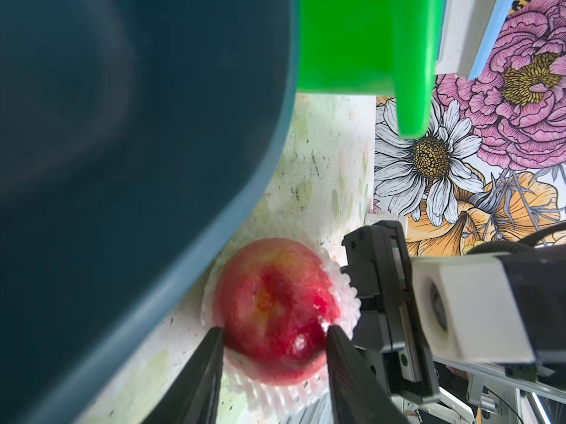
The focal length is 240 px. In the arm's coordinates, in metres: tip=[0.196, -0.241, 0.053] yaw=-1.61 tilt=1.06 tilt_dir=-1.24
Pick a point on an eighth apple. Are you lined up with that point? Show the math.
Eighth apple: pixel (273, 295)
Spot straight below the gripper: (278, 341)
Error right in the picture ≈ 0.005 m (as if seen from straight overhead; perspective puts the point's pixel left of the landing spot)
Error up in the picture ≈ 0.013 m
Picture right, in the arm's axes = (cos(yaw), sin(yaw)) = (cos(-1.61), sin(-1.61)) = (-0.039, -0.999)
Picture up, in the arm's axes = (-sin(yaw), cos(yaw)) = (0.999, -0.039)
Move = error right × picture right + error up × picture up = 0.005 × (-0.039, -0.999) + 0.013 × (0.999, -0.039) = (0.013, -0.006) m
Target = tip + move = (0.196, -0.241) + (0.013, -0.006) = (0.209, -0.247) m
Length of the move = √(0.013² + (-0.006)²) = 0.014 m
Lined up (within 0.02 m)? 0.014 < 0.02, so yes
